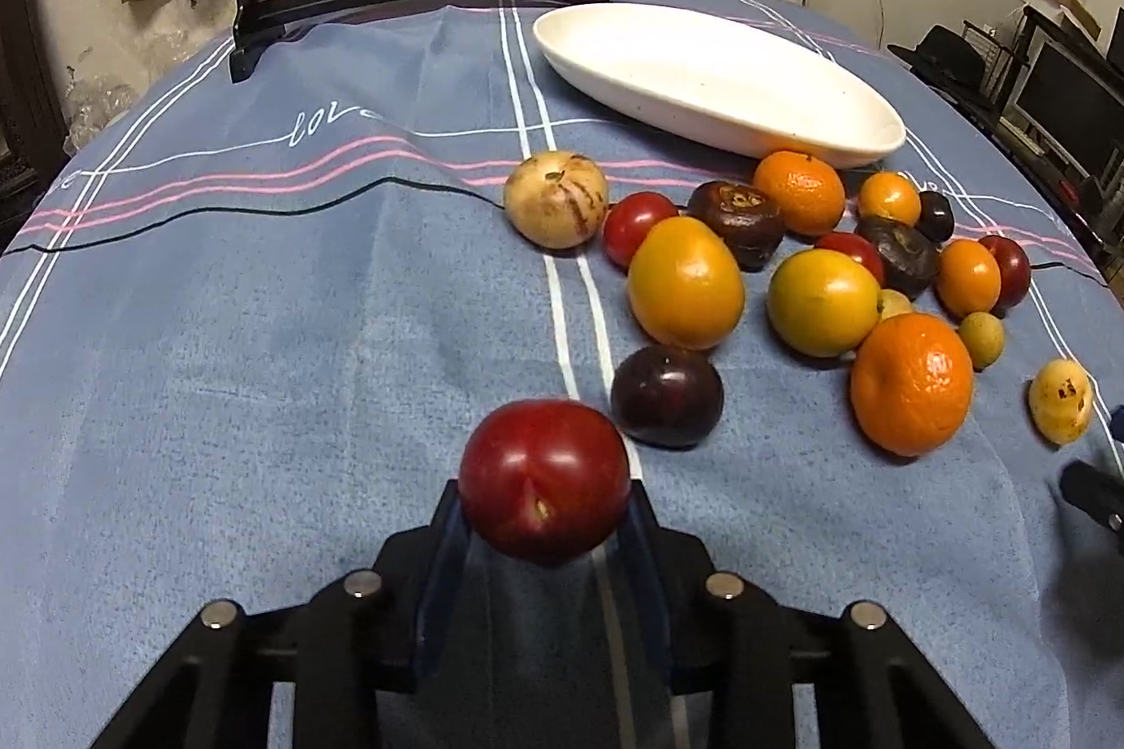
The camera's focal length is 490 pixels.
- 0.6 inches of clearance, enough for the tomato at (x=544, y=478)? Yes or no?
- no
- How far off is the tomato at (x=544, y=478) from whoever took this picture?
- Estimated at 94 millimeters.
